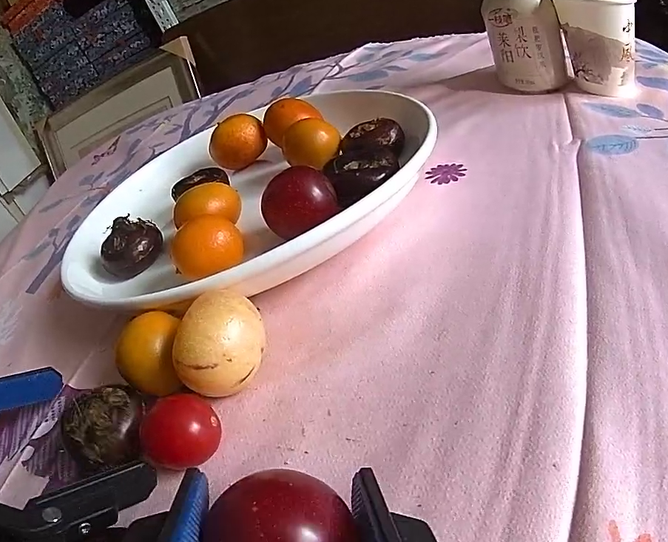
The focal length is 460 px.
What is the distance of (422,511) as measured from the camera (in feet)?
0.39

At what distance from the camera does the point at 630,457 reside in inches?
4.29

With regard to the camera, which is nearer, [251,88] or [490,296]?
[490,296]

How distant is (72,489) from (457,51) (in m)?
0.53

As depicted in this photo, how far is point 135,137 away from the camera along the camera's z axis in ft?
2.01

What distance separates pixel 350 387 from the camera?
16.8 cm

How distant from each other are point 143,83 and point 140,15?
25.8 centimetres

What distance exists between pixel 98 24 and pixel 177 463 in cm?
155.6

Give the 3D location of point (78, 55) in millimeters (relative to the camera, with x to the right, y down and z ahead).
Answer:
(-829, -795, 1271)

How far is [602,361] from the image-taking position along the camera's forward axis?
5.46 inches

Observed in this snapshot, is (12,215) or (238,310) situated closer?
(238,310)

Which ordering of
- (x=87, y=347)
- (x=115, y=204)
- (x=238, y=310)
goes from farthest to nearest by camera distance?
(x=115, y=204) > (x=87, y=347) > (x=238, y=310)

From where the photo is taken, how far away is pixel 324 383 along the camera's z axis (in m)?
0.17

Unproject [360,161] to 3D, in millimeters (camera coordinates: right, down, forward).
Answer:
(15, -61, 246)

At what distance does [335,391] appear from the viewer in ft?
0.55

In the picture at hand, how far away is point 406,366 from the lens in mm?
168

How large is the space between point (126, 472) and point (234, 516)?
8.0 cm

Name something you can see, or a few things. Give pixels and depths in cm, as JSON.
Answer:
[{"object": "dark red plum", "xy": [280, 539], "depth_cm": 8.5}, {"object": "white oval plate", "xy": [405, 173], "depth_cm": 20.5}]
